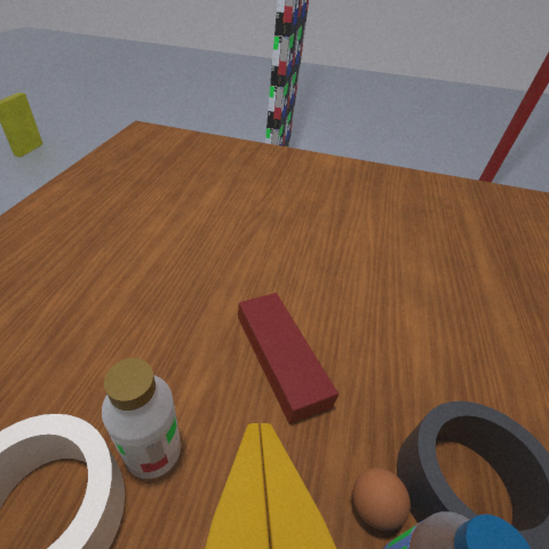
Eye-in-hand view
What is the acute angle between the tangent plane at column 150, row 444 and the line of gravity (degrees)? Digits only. 0
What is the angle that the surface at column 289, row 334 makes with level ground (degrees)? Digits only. 0
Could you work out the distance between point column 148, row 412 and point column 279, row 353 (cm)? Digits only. 14.9
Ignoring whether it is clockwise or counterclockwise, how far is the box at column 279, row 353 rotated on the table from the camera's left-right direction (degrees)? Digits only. 65
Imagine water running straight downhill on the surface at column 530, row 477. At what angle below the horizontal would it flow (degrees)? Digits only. 90
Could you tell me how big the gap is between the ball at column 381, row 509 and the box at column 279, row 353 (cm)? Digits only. 6.0
